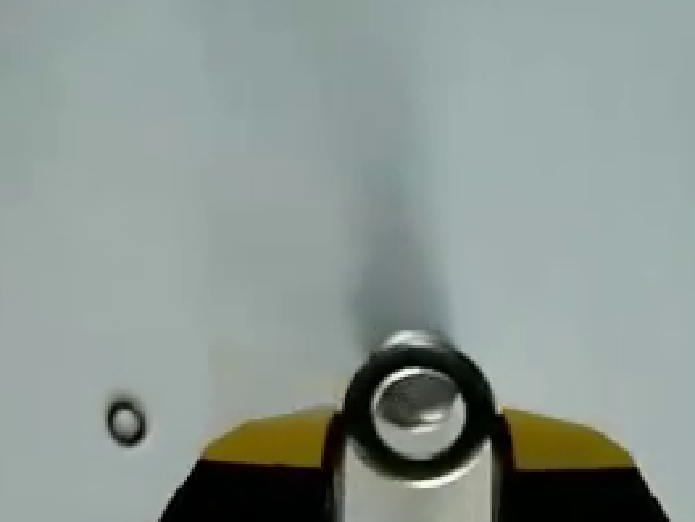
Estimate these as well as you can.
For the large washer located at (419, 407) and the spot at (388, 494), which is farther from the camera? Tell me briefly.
The spot at (388, 494) is the more distant one.
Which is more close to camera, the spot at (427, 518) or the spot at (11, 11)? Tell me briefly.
The spot at (427, 518) is in front.
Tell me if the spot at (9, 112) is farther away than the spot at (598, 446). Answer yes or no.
yes
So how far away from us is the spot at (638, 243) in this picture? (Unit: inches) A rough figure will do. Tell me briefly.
That's 8 in.
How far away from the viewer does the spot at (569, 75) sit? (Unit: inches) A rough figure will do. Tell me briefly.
I'd say 9 in.
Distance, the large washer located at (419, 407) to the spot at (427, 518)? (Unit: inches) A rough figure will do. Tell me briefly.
approx 3 in
